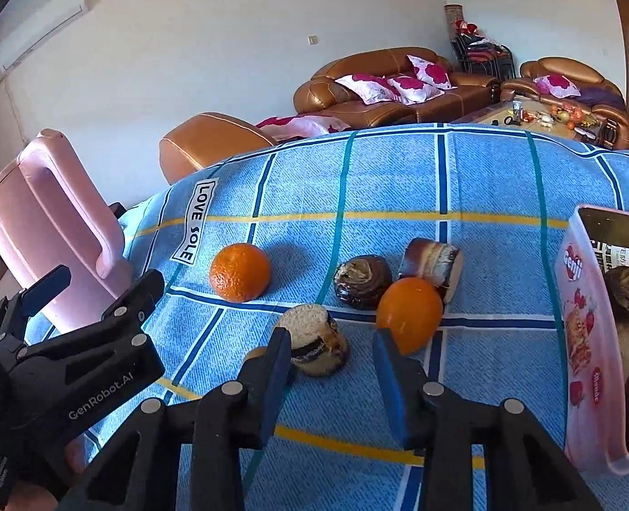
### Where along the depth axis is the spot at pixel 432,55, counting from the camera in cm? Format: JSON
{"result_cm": 237.5}

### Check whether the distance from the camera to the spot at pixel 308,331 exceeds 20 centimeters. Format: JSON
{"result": false}

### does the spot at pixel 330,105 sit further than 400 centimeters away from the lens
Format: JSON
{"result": false}

